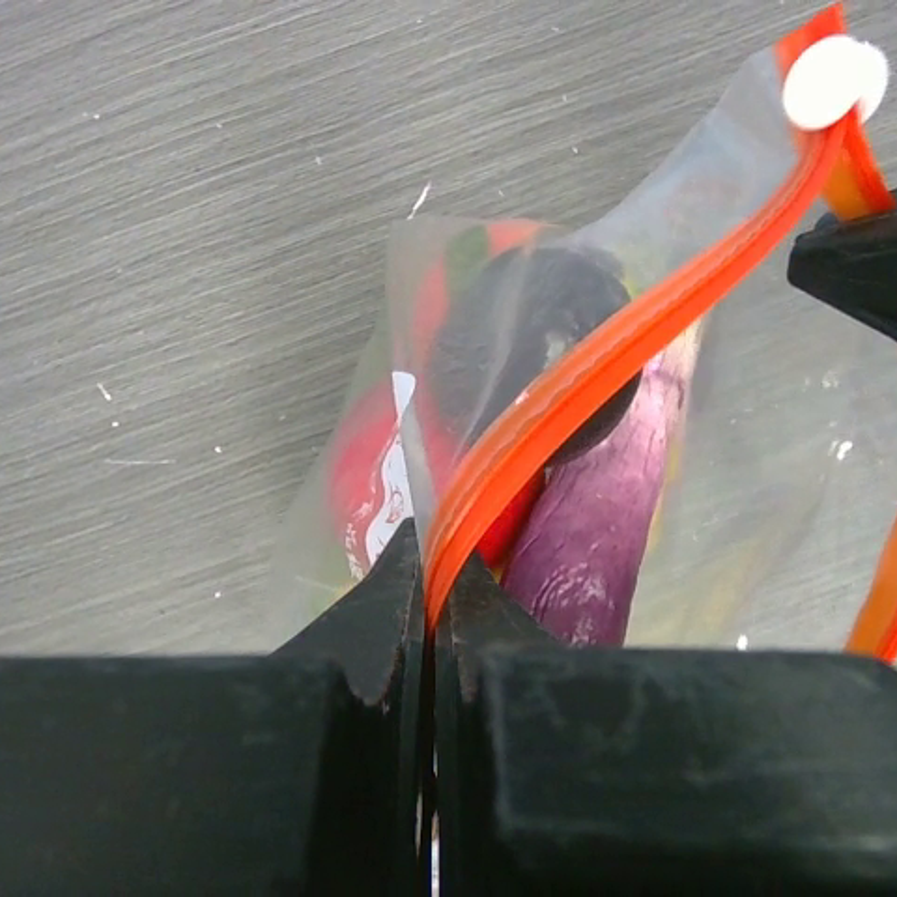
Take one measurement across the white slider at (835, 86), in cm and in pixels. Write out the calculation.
True span ≈ 1.4 cm
Opposite edges: (825, 37), (842, 116)
Span in the image = √((842 - 825)² + (116 - 37)²) = 81 px
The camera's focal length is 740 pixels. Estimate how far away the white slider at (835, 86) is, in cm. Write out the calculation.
Distance = focal length · true span / span in the image = 740 · 1.4 / 81 = 12.8 cm
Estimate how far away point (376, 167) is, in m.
0.369
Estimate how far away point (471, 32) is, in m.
0.368
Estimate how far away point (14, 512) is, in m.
0.374
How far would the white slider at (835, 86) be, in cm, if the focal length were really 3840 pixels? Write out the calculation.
Distance = focal length · true span / span in the image = 3840 · 1.4 / 81 = 66.4 cm
